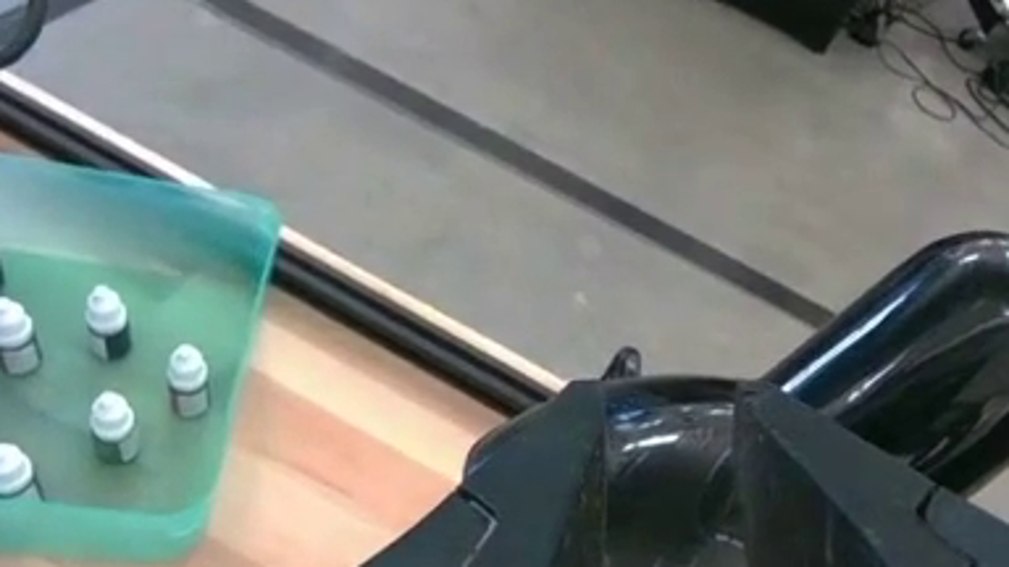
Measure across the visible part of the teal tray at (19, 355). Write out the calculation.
Real span ≈ 19.2 cm
Edge pixels: (5, 549), (34, 161)
Apparent span = √((34 − 5)² + (549 − 161)²) = 389 px
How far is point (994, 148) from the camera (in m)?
2.60
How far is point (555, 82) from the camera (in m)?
2.14
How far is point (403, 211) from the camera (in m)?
1.72
